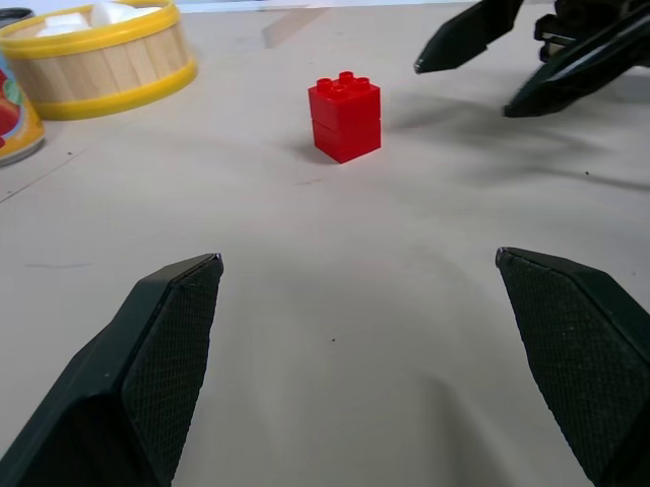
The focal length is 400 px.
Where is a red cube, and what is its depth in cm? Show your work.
Location: (346, 119)
Edges: (341, 72), (352, 159)
Size in the image = sqrt((352 - 341)^2 + (159 - 72)^2) = 88 px
Actual size ≈ 4.7 cm
Depth = focal length * actual size / size in the image = 400 * 4.7 / 88 = 21.4 cm
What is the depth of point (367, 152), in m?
0.236
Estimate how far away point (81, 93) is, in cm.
32.0
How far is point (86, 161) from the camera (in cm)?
27.3
